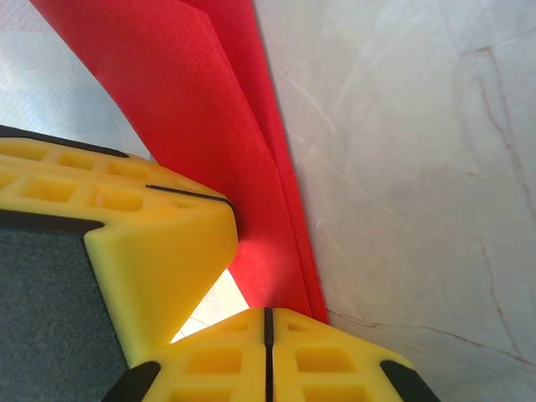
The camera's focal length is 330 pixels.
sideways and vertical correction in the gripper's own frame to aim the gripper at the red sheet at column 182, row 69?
0.022 m left, then 0.066 m up
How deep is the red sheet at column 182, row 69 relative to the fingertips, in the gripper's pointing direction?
0.019 m
